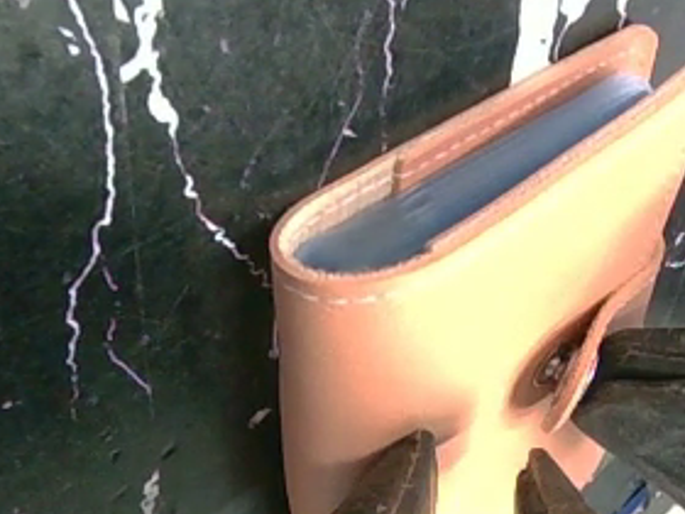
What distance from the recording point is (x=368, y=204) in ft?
0.394

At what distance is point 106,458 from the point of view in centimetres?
11.6

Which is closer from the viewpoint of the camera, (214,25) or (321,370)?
(214,25)

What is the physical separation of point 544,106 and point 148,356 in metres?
0.066

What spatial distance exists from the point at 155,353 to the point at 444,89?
0.049 m

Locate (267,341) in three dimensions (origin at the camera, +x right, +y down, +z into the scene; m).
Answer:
(-0.009, 0.011, 0.127)

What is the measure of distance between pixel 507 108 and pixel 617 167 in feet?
0.056

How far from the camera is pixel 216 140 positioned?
0.101 m

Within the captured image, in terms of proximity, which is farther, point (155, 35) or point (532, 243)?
point (532, 243)

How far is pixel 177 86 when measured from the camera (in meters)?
0.094

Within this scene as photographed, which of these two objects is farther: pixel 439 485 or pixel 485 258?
pixel 439 485

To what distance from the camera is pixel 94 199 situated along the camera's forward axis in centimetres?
9.4

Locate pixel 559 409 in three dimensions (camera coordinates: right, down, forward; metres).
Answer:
(0.038, 0.027, 0.165)

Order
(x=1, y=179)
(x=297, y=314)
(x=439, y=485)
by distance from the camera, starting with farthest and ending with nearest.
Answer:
(x=439, y=485) → (x=297, y=314) → (x=1, y=179)

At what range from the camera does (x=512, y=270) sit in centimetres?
12.3

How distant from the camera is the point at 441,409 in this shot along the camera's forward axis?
13.7 cm

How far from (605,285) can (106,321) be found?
84 millimetres

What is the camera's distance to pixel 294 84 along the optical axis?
0.344ft

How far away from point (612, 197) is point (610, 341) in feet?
0.119

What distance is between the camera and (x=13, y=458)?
105mm

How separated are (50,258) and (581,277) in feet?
0.263

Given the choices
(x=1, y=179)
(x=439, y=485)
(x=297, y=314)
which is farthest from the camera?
(x=439, y=485)

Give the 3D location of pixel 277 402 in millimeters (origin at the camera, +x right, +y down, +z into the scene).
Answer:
(-9, 21, 136)
